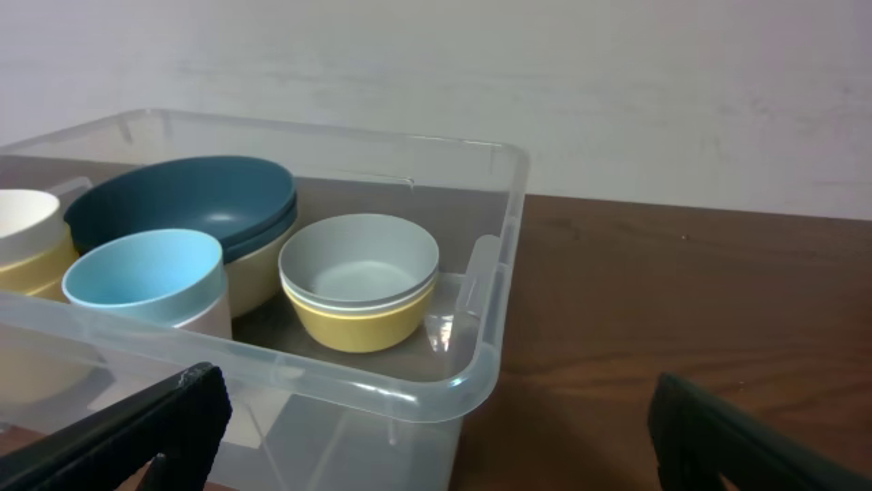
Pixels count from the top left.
What direction, left or right, puts the gripper in line with the yellow bowl at (346,333)? Left.
How far does the hand need to go straight ahead to be even with the yellow bowl at (346,333) in centimetres? Spell it out. Eighteen centimetres.
Sideways distance, fingertips to the light blue bowl at (150,277) in centimetres? Spell it out. Seventeen centimetres to the left.
If the gripper were to line up with the dark teal bowl at (225,197), would it shift left or right? Left.
